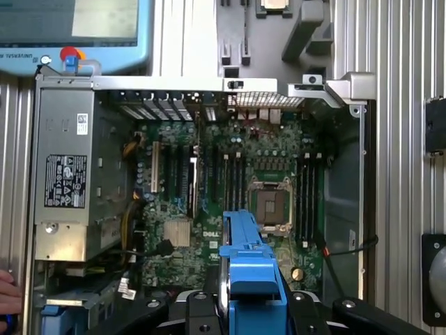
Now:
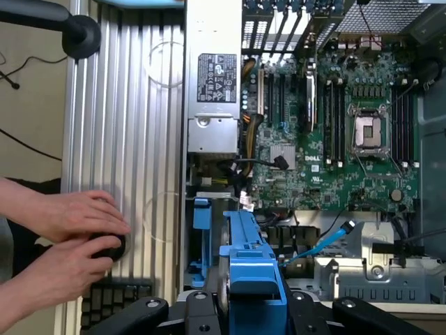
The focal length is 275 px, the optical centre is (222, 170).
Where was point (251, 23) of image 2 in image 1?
[125, 106]
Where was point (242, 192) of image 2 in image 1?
[123, 279]
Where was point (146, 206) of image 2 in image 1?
hidden
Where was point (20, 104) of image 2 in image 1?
out of view
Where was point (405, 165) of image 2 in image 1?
[306, 245]
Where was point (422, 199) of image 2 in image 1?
[324, 279]
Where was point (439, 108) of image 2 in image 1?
[336, 189]
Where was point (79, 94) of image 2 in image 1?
out of view
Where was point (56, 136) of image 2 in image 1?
hidden
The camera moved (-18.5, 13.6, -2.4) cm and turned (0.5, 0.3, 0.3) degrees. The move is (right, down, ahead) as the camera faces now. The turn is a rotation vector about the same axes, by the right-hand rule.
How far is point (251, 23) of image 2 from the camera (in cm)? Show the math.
In image 1: (125, 106)
Lens distortion: small
With the camera's turn undone = (125, 106) rotated by (-0.5, -0.3, -0.3) degrees = (123, 109)
Disparity in x = 123 − 251 = -128 px
Pixels from centre = 123 − 222 = -99 px
Depth = (focal length × move right − pixels from centre × move ahead) / disparity = (275 × (-18.5) − (-99) × (-2.4)) / (-128) = (-5087.5 − 237.6) / (-128) = -5325.1 / (-128) = 41.6 cm
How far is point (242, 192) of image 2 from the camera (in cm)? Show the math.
In image 1: (123, 279)
Lens distortion: small
With the camera's turn undone = (123, 279) rotated by (-0.5, -0.3, -0.3) degrees = (122, 283)
Disparity in x = 122 − 242 = -120 px
Pixels from centre = 122 − 222 = -100 px
Depth = (focal length × move right − pixels from centre × move ahead) / disparity = (275 × (-18.5) − (-100) × (-2.4)) / (-120) = (-5087.5 − 240) / (-120) = -5327.5 / (-120) = 44.4 cm
